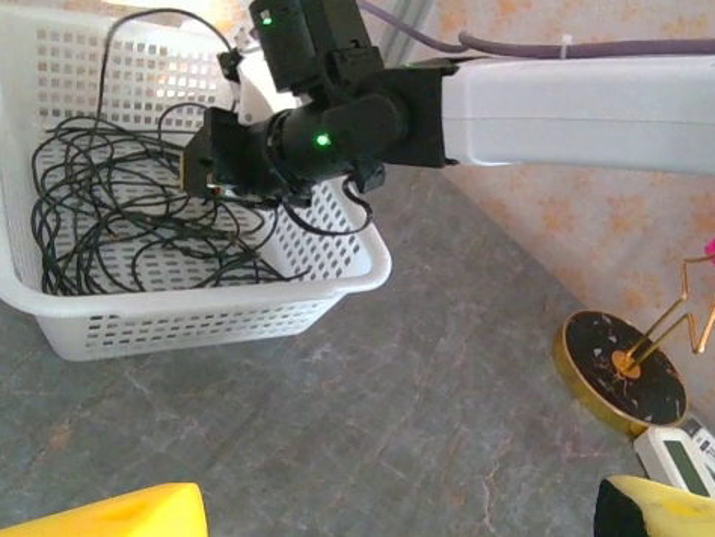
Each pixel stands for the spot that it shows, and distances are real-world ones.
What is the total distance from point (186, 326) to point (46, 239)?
0.499 ft

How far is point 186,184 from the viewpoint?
50.2 cm

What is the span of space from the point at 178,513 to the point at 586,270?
743 mm

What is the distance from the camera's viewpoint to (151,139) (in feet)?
2.00

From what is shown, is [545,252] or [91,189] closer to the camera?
[91,189]

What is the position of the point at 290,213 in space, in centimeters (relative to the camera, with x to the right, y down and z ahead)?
(-5.5, -4.6, 50.3)

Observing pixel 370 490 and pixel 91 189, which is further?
pixel 91 189

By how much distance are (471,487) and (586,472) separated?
12.5cm

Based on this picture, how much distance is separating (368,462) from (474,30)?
59.1 centimetres

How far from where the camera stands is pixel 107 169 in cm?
56.1

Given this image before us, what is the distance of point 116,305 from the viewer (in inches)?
13.48

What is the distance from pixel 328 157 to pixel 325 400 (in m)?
0.20

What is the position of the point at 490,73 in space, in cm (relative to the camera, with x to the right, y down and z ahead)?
(7.2, -10.5, 31.8)

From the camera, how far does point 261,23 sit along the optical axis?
39.4 centimetres

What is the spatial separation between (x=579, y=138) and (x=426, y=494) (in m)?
0.28

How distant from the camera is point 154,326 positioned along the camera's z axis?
0.40m

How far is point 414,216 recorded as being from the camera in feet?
2.32

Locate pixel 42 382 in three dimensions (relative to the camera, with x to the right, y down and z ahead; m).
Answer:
(-0.211, 0.077, 0.406)

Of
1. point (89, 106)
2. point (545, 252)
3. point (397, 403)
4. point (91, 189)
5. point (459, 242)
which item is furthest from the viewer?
point (545, 252)

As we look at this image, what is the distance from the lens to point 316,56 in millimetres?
383

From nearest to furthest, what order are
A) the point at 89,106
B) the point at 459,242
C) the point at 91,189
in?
1. the point at 91,189
2. the point at 89,106
3. the point at 459,242

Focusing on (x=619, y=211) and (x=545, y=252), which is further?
(x=545, y=252)

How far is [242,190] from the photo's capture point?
46.6 cm
